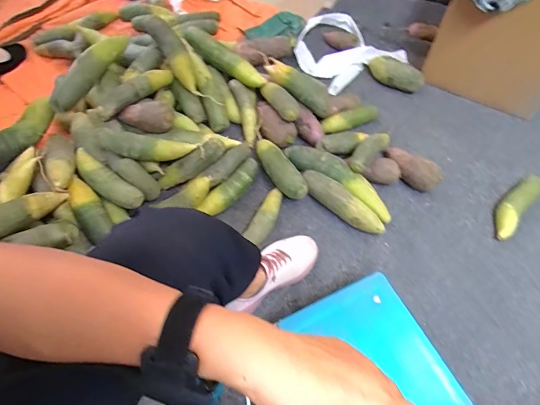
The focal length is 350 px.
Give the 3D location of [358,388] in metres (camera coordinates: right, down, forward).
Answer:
(0.055, 0.115, 0.215)

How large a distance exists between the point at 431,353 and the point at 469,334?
15.6 centimetres

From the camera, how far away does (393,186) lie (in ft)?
2.860

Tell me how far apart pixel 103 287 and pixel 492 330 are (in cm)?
74.8

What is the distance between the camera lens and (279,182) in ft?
2.634

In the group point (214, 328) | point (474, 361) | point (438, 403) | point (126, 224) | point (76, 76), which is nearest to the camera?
point (214, 328)

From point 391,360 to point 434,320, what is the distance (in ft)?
0.567

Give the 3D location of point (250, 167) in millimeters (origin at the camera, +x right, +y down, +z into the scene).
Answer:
(-48, -87, 855)

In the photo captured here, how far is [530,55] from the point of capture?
91.1cm

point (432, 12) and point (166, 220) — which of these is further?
point (432, 12)

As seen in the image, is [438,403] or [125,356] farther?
[438,403]

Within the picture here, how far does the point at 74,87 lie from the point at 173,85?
229mm

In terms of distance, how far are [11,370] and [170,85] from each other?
2.549 feet

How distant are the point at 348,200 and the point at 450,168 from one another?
1.116 feet

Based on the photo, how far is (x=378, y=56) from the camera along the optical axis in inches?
43.91

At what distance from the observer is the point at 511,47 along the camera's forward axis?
3.033ft

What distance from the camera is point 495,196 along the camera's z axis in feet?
2.844

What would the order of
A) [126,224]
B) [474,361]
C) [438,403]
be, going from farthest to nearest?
[474,361]
[438,403]
[126,224]

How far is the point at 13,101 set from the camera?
3.469 ft

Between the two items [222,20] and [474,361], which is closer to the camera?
[474,361]

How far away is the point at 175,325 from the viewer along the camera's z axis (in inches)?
8.62

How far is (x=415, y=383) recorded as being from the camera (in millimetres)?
571

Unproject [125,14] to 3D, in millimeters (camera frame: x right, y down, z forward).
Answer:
(-515, -673, 1250)
